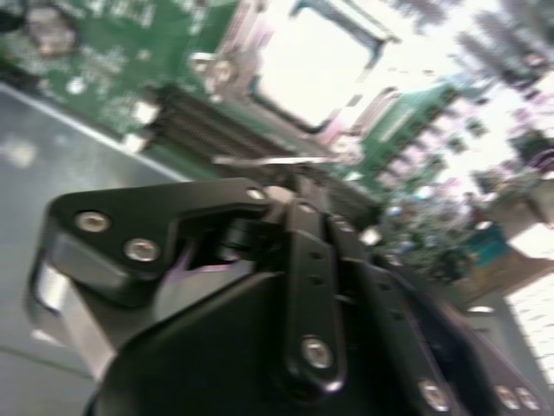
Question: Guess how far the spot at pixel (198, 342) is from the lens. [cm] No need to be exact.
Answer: Somewhere near 6 cm.

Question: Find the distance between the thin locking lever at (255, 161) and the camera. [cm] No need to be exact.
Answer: I'd estimate 20 cm.

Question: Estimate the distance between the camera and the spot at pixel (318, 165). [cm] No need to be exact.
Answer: I'd say 20 cm.

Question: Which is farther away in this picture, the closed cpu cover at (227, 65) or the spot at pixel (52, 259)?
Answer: The closed cpu cover at (227, 65) is farther.

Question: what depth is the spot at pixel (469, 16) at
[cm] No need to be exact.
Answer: I'd say 14 cm.

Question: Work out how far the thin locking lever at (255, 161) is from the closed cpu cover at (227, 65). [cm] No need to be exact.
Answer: It's about 6 cm.

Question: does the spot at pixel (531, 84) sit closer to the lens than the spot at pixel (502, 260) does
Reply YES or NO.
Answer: YES

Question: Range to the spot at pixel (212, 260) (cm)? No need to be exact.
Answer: Estimated at 11 cm.

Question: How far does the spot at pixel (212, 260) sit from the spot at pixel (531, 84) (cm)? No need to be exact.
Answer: Close to 16 cm.

